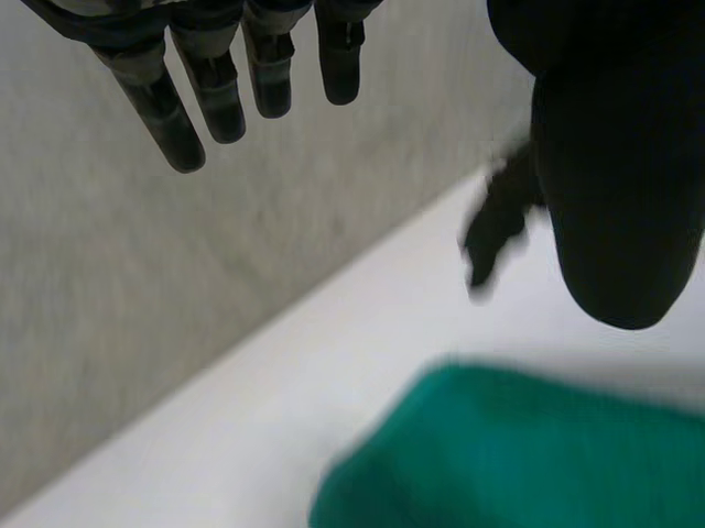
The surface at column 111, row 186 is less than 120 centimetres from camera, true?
yes
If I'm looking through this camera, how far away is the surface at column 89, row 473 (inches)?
about 20.6 inches
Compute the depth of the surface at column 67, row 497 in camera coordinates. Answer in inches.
about 19.5 inches
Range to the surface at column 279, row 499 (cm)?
about 33.0 centimetres
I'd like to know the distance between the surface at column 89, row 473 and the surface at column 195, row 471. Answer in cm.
about 20.7 centimetres
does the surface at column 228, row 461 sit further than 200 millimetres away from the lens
yes
